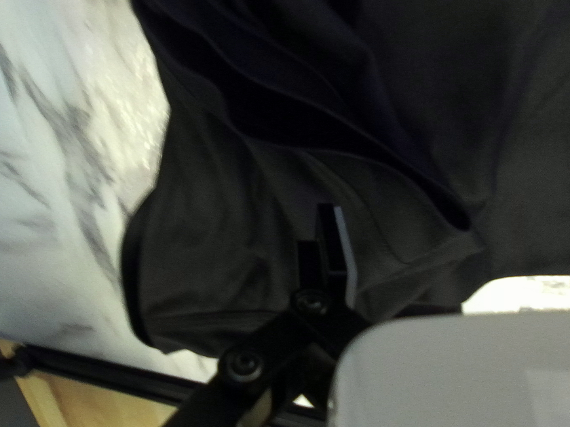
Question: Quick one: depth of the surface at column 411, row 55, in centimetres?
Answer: 18.2 centimetres

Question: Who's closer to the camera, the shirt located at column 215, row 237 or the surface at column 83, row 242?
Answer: The shirt located at column 215, row 237

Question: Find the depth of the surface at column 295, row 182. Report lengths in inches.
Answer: 7.9 inches

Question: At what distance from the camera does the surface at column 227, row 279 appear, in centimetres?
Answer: 24.7 centimetres

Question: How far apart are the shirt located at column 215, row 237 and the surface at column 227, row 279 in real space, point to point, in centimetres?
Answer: 2.7 centimetres

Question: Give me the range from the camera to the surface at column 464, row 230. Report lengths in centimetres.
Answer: 18.5 centimetres

